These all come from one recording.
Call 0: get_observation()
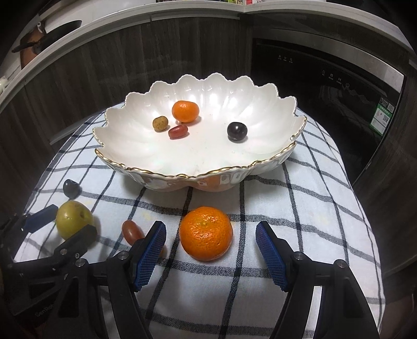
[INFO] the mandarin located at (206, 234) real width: 43 mm
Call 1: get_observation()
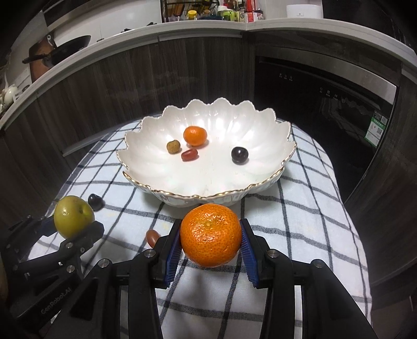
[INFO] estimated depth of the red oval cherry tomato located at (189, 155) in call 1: 278 mm
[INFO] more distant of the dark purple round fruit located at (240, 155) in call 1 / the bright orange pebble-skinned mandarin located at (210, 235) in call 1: the dark purple round fruit
